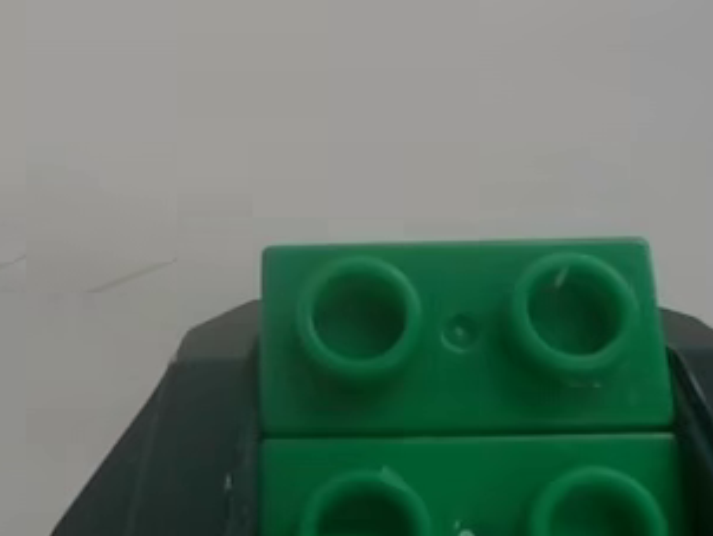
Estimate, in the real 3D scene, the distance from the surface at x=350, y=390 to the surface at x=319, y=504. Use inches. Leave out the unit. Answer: 0.4
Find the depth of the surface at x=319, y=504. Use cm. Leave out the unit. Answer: 7.0
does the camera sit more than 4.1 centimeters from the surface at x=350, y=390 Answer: yep
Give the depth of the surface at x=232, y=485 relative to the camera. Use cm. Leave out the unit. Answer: 6.7
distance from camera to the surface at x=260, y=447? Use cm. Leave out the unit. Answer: 7.5
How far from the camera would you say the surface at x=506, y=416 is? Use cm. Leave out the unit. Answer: 7.5
